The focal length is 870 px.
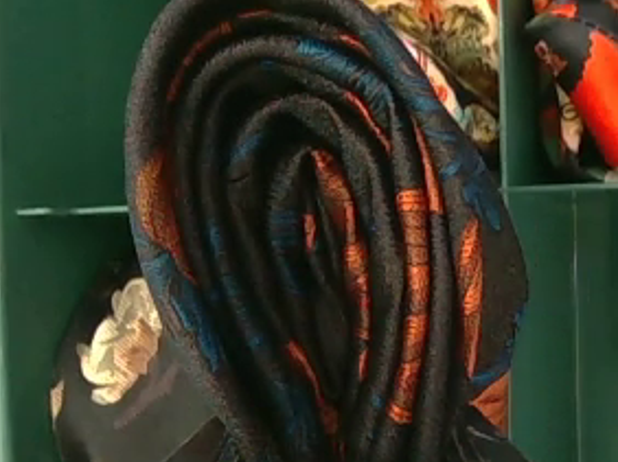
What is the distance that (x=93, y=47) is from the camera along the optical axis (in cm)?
23.1

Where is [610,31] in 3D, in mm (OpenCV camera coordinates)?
(56, -37, 158)

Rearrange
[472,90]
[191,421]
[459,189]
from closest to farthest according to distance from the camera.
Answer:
[459,189] < [472,90] < [191,421]

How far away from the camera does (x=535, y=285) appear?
18.8 centimetres

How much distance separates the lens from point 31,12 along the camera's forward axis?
215mm

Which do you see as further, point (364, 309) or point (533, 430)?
point (533, 430)

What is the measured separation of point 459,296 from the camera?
106 millimetres

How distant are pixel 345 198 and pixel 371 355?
0.83 inches

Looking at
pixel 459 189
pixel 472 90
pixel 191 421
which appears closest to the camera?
pixel 459 189

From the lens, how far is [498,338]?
0.366 ft

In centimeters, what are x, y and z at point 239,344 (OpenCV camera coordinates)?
(-0.8, 1.4, 10.7)

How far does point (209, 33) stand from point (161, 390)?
114 millimetres

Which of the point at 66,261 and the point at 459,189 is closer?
the point at 459,189

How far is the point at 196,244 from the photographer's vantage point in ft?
0.355

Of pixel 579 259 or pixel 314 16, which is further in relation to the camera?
pixel 579 259

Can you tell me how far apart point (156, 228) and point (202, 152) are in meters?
0.012

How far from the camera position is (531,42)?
0.557 feet

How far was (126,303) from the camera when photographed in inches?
8.39

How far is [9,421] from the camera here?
20.3 cm

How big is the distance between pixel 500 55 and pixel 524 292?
6.7 centimetres

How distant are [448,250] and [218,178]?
3.1 cm

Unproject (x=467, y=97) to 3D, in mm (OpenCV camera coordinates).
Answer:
(33, -28, 178)
